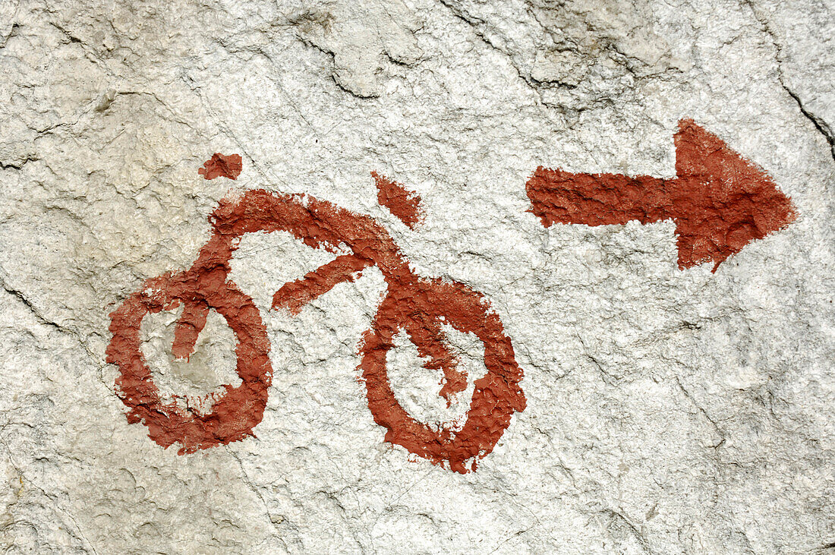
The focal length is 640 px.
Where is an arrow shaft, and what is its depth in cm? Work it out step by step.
Pixel: (598, 198)
Endpoints: (527, 196), (671, 203)
Span in the image = sqrt((671 - 527)^2 + (203 - 196)^2) = 144 px
Actual span: about 10.8 cm
Depth = focal length * actual span / span in the image = 640 * 10.8 / 144 = 48.0 cm
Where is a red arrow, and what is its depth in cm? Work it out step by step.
Pixel: (686, 200)
Endpoints: (528, 192), (789, 202)
Span in the image = sqrt((789 - 528)^2 + (202 - 192)^2) = 261 px
Actual span: about 19.5 cm
Depth = focal length * actual span / span in the image = 640 * 19.5 / 261 = 47.8 cm
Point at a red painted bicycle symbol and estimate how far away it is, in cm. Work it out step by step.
Pixel: (374, 344)
Endpoints: (120, 307), (515, 361)
Span in the image = sqrt((515 - 120)^2 + (361 - 307)^2) = 399 px
Actual span: about 30.5 cm
Depth = focal length * actual span / span in the image = 640 * 30.5 / 399 = 48.9 cm
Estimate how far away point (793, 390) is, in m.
0.474
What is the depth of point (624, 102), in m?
0.478
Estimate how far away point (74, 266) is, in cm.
49.2
